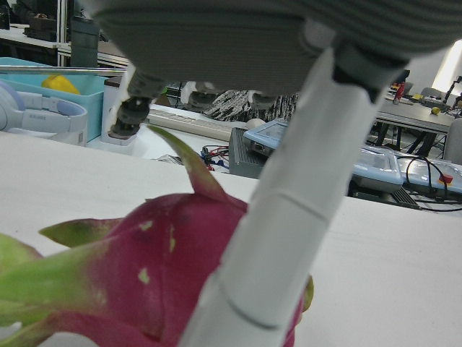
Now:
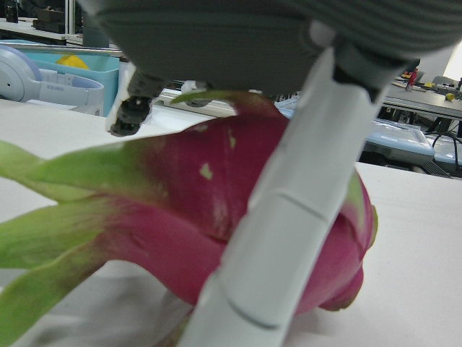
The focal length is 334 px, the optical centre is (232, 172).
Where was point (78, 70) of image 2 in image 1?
[62, 94]
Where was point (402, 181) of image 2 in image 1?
[366, 214]
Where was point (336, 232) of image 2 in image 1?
hidden
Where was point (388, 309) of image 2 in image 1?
out of view
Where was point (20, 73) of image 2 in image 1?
[3, 103]
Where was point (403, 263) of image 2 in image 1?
[350, 305]
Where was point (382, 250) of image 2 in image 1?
[332, 291]
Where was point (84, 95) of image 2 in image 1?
[66, 122]
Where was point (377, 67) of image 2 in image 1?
on the gripper
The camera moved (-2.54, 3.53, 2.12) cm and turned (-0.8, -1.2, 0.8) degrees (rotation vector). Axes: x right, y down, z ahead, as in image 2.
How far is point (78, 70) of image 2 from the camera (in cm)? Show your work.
In image 1: (62, 94)
Lens distortion: small
Corrected for the turn = (62, 94) rotated by (0.8, 1.2, -0.8) degrees = (69, 92)
Disparity in y = 92 - 70 = 22 px
Pixels from centre = 92 - 172 = -80 px
Depth = (focal length * move down - pixels from centre * move ahead) / disparity = (334 * 3.53 - (-80) * 2.12) / 22 = (1179.02 - (-169.6)) / 22 = 1348.62 / 22 = 61.3 cm
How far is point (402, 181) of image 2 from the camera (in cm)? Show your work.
In image 1: (366, 214)
Lens distortion: small
Corrected for the turn = (366, 214) rotated by (0.8, 1.2, -0.8) degrees = (375, 208)
Disparity in x = 375 - 402 = -27 px
Pixels from centre = 375 - 232 = 143 px
Depth = (focal length * move right - pixels from centre * move ahead) / disparity = (334 * (-2.54) - 143 * 2.12) / (-27) = (-848.36 - 303.16) / (-27) = -1151.52 / (-27) = 42.6 cm
